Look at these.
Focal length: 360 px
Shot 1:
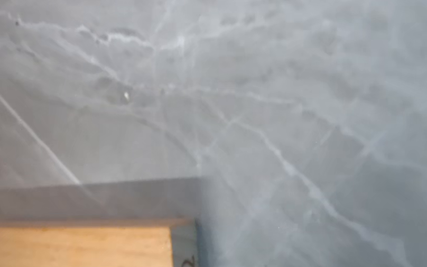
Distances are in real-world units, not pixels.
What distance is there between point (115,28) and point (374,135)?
Looks like 3 in.
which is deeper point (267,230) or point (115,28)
That would be point (115,28).
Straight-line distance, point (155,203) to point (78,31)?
Looks like 2 in.
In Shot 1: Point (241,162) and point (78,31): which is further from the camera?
My answer is point (78,31).
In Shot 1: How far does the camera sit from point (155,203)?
It's roughly 4 in from the lens.
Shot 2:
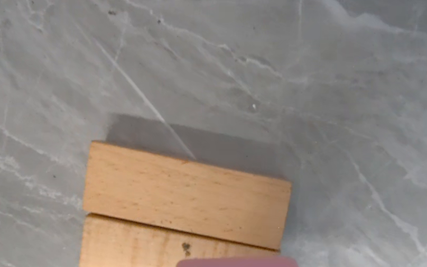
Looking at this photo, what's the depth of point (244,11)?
I'd say 6 in.
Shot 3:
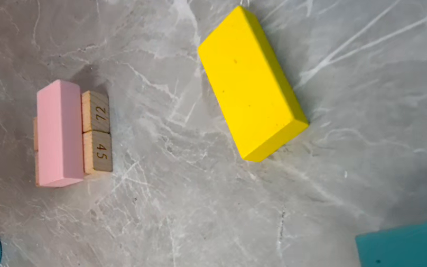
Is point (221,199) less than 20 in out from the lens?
Yes.
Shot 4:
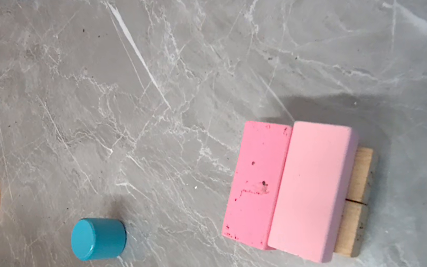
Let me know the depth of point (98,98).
Depth: 13 in.
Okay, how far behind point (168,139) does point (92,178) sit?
2 in behind.
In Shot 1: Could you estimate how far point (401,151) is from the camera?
Approximately 3 in.
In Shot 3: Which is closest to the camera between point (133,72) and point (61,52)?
Point (133,72) sits closer.
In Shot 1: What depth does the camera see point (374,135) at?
About 3 in.
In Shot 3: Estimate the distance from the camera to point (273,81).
The depth is 6 in.
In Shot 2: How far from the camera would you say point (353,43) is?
That's 6 in.
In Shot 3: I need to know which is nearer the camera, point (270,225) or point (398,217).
Should be point (398,217).
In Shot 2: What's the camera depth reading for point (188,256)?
Close to 5 in.
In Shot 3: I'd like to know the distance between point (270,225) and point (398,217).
They're about 2 in apart.
